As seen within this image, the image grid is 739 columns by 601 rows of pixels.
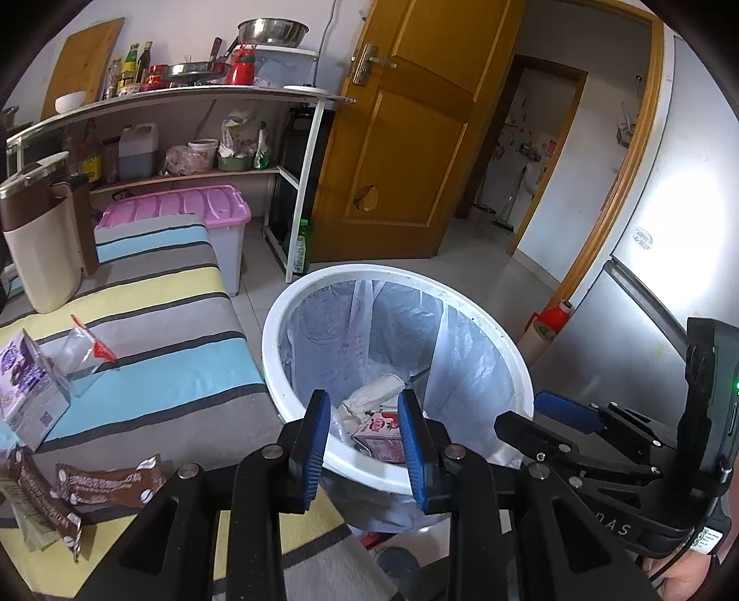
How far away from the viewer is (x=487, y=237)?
2.49 meters

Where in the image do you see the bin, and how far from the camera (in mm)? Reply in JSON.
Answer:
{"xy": [508, 351], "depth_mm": 265}

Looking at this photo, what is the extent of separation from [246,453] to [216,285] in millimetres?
160

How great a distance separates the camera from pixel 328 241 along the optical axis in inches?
47.07

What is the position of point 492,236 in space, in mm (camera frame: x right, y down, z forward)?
(1265, -866, 2571)

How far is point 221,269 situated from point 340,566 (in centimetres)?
90.4

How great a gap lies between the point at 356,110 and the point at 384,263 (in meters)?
0.77

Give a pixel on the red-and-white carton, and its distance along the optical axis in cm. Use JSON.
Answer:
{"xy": [377, 432], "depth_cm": 28.9}

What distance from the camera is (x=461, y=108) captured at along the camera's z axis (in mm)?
983

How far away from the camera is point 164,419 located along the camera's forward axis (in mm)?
131

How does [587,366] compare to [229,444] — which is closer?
[229,444]

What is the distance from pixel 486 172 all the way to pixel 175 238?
10.198ft

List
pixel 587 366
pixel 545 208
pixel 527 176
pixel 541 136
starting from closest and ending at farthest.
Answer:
pixel 587 366 → pixel 545 208 → pixel 541 136 → pixel 527 176

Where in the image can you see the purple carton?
(27,393)

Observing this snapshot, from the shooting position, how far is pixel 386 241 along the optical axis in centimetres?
135.8

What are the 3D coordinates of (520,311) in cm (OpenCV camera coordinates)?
(91.8, -6.7, 152.1)

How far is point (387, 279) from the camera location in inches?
12.59

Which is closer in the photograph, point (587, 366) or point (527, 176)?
point (587, 366)

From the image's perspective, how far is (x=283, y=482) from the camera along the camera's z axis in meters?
0.07

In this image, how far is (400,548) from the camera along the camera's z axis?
0.47 metres
